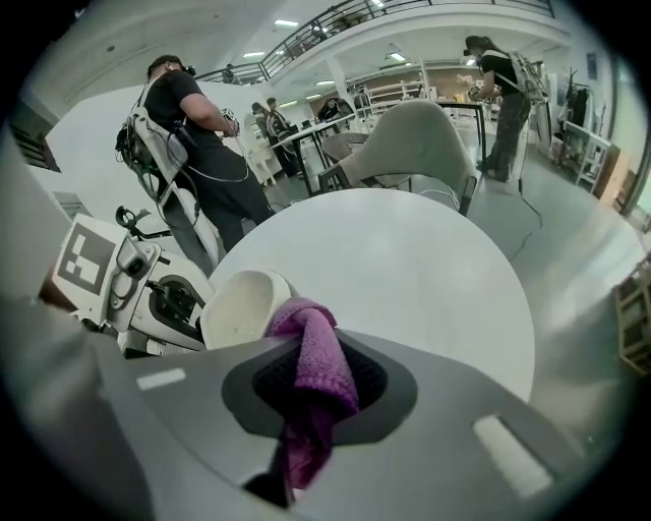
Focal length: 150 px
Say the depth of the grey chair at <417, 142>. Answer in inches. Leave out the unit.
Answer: 17.1
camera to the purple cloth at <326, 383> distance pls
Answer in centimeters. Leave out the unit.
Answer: 5.9
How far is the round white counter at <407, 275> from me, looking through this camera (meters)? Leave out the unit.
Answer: 0.156
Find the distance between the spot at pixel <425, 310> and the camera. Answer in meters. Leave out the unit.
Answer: 0.127
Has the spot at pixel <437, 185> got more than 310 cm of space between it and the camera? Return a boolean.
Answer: false
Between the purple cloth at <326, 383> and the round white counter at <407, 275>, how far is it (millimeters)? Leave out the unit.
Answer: 137
